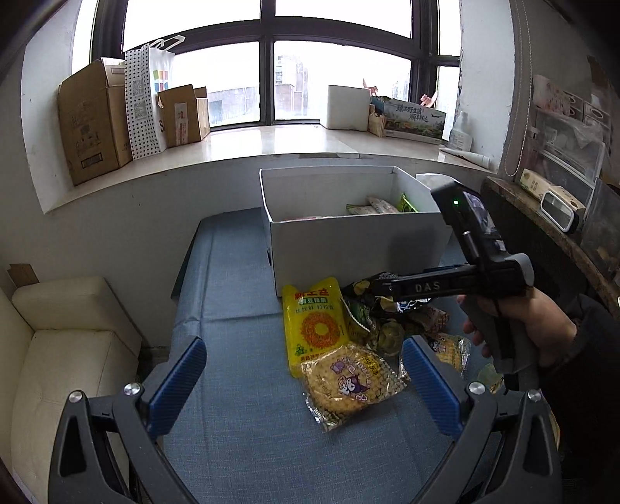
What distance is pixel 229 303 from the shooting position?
32.2cm

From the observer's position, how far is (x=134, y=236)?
495mm

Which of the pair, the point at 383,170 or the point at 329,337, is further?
the point at 383,170

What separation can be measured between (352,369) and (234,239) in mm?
323

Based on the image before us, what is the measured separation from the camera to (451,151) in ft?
2.189

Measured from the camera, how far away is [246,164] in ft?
1.520

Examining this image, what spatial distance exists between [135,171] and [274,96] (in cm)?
67.6

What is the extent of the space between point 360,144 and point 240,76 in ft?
2.098

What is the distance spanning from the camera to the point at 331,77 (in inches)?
31.30

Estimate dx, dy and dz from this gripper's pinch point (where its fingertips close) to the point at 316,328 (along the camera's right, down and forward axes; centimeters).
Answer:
(1.3, 3.6, 14.7)

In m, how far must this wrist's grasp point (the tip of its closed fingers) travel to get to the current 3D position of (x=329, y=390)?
0.124

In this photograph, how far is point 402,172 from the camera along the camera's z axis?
0.436 metres

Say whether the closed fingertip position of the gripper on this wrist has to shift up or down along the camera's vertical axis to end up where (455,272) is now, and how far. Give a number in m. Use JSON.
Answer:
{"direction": "up", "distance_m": 0.031}

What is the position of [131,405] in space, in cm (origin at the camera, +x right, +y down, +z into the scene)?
(-5.8, 4.6, 5.3)

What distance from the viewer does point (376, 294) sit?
0.859 feet

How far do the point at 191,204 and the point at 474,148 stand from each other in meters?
0.961

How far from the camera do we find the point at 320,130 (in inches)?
29.19

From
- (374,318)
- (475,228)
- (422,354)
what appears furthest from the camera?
(374,318)

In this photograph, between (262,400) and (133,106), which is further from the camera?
(133,106)

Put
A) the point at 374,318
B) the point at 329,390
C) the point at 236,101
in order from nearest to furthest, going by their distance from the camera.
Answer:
the point at 329,390, the point at 374,318, the point at 236,101

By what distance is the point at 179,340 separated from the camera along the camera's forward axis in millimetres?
274

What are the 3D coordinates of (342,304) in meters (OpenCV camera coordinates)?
(0.049, 0.047, 0.312)

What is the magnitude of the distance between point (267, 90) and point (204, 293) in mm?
884

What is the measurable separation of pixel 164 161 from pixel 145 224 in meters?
0.167

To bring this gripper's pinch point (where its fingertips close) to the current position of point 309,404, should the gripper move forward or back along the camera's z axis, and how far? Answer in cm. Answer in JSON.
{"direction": "forward", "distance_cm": 8.3}

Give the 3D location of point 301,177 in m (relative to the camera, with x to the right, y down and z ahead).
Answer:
(-0.008, -0.173, 0.430)

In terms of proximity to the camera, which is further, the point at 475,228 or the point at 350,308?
the point at 350,308
